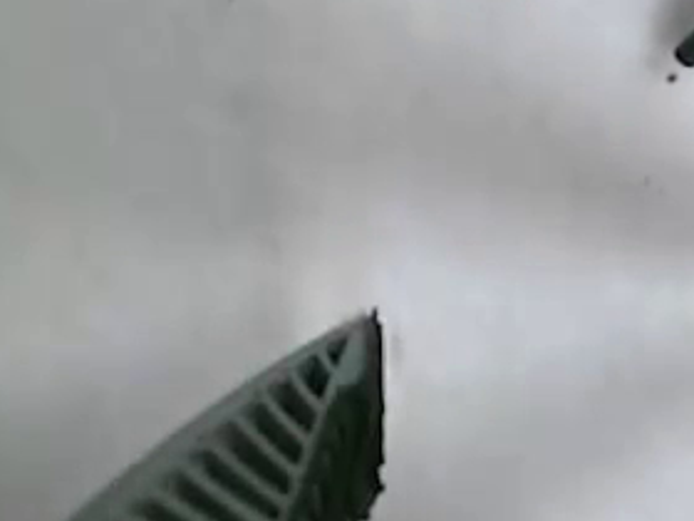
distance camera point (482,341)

Roughly 14.3 cm.

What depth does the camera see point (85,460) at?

I'd say 15.8 cm.

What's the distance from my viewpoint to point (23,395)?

Looks like 15.5 cm.

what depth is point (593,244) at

It's about 13.6 cm away.

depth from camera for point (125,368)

Estimated at 15.1 cm.

